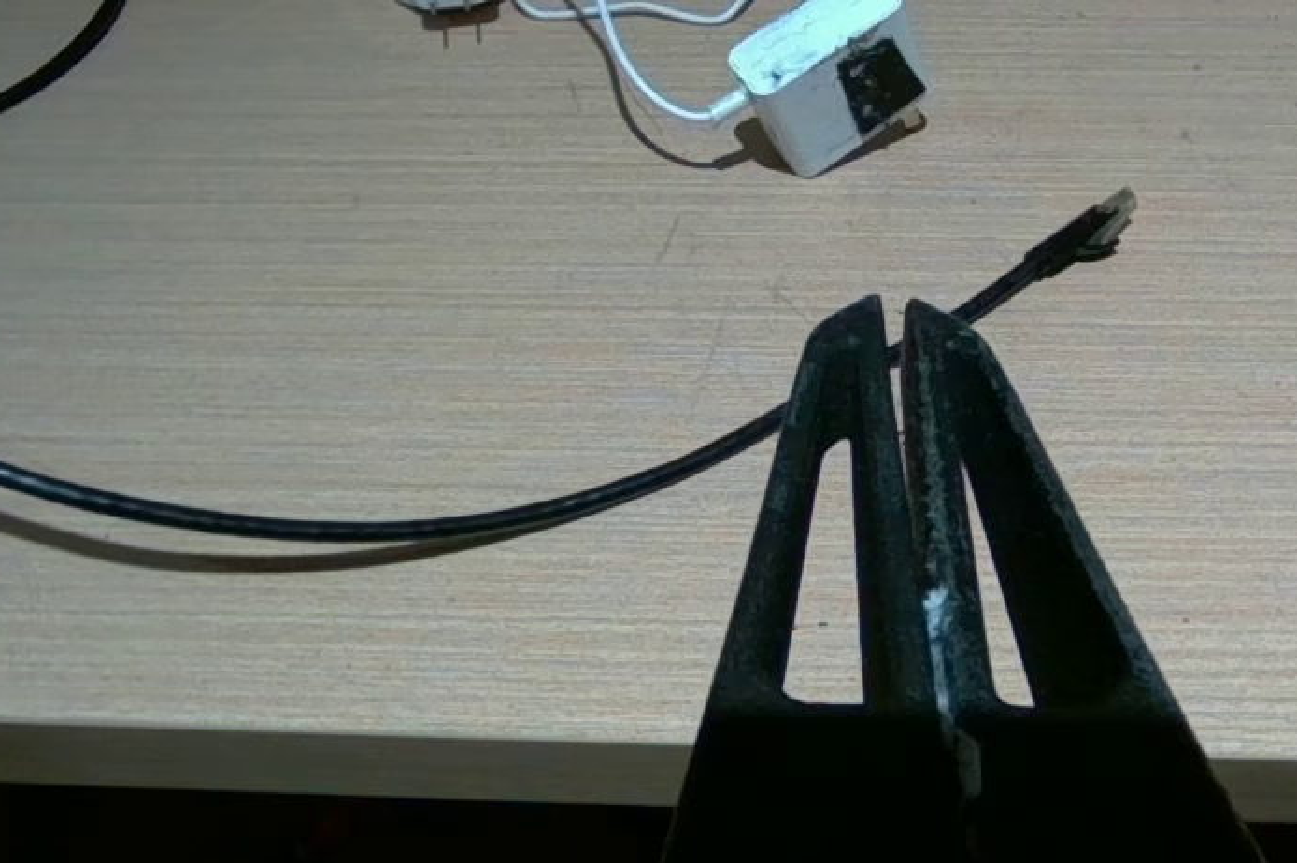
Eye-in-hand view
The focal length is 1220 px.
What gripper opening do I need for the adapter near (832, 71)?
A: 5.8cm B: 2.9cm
A: 5.8cm
